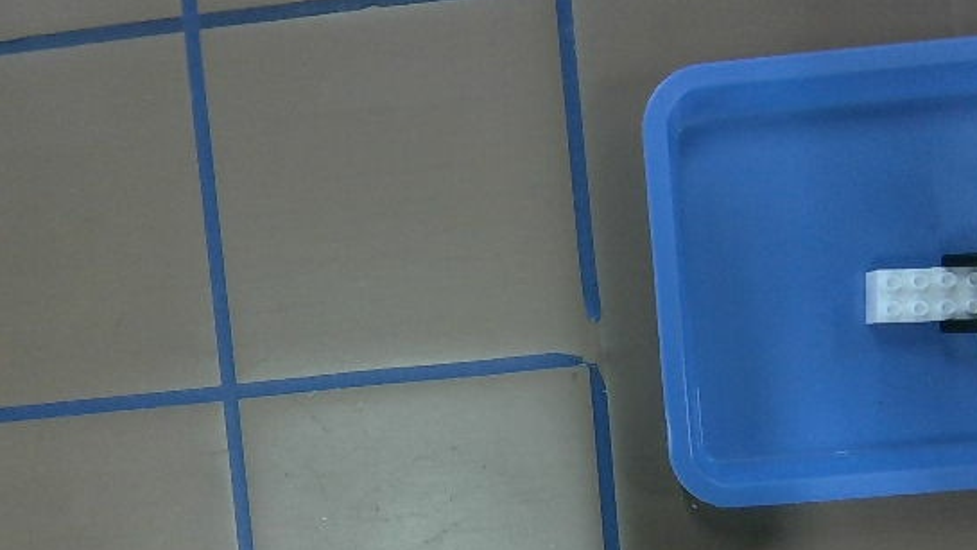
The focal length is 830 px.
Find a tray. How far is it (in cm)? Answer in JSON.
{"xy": [838, 477], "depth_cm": 49.8}
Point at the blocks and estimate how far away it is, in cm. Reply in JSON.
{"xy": [924, 292], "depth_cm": 50.1}
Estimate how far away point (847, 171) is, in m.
0.519
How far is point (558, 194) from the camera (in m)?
0.530
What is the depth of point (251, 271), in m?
0.542
